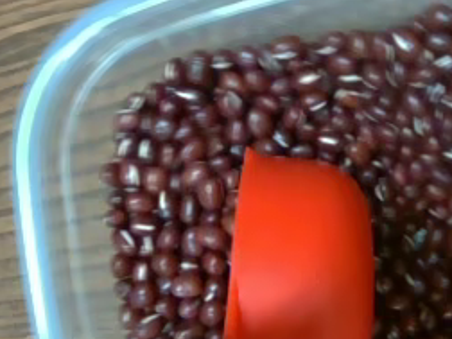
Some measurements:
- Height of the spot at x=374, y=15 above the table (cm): 4.1
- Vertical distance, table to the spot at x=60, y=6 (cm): 0.0
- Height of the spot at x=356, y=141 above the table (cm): 3.2
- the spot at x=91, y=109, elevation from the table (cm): 6.2
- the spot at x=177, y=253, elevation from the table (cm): 4.6
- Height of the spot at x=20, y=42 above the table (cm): 0.0
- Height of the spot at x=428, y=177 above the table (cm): 2.7
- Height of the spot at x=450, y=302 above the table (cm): 2.4
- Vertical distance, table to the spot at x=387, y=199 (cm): 2.8
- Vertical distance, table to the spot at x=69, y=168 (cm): 6.4
